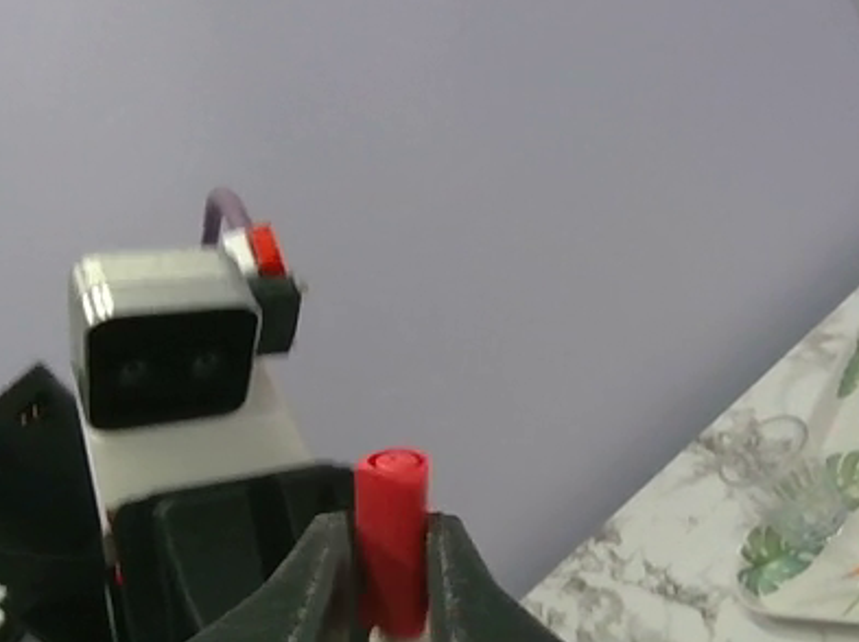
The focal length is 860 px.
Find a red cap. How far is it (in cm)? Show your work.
Position in the image: (392, 479)
Endpoints: (391, 450), (391, 636)
Size in the image = 636 - 450 = 186 px
Actual size ≈ 3.1 cm
Depth = focal length · actual size / size in the image = 860 · 3.1 / 186 = 14.3 cm
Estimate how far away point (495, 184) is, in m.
0.71
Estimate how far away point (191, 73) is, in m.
0.63
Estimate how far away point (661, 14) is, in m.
0.72
